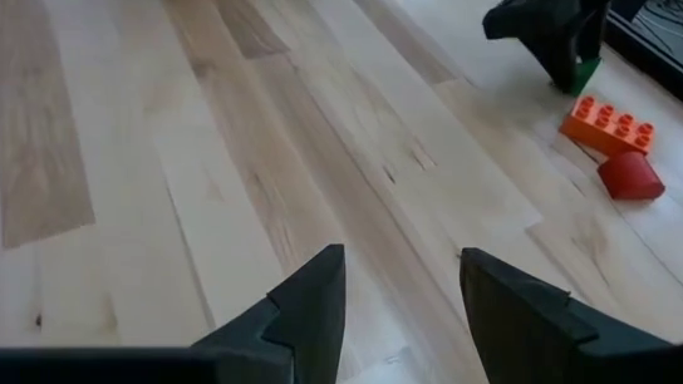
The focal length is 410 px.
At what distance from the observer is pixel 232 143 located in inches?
11.52

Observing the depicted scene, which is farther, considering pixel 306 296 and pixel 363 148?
pixel 363 148

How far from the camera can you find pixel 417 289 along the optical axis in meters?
0.238

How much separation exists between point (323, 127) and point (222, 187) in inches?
3.43

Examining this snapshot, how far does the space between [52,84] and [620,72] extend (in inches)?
19.62

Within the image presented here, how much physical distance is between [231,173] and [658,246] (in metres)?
0.297

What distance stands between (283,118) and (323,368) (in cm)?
25.3

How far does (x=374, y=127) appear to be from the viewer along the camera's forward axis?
313 mm

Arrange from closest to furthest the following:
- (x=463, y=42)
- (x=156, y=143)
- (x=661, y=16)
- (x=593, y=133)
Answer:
(x=156, y=143), (x=593, y=133), (x=463, y=42), (x=661, y=16)

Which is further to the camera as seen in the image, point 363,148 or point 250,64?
point 250,64

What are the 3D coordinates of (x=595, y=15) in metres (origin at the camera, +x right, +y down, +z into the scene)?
(0.218, -0.151, 0.333)

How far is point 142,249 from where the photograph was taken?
0.241 metres

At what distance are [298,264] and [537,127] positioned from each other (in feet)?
0.751

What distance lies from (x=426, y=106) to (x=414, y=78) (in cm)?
3.5

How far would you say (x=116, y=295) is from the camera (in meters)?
0.224

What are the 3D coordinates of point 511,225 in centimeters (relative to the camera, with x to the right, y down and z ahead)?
(11.5, 2.3, 26.9)

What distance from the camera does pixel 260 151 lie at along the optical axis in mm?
290

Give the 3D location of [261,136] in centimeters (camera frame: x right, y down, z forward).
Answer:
(-5.7, -4.0, 29.9)

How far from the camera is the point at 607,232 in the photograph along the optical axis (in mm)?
271

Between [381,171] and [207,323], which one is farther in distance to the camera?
[381,171]

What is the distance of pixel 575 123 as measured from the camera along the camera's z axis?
31.5cm

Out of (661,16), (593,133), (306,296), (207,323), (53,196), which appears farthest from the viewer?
(661,16)

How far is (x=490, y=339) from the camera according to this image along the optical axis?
83mm
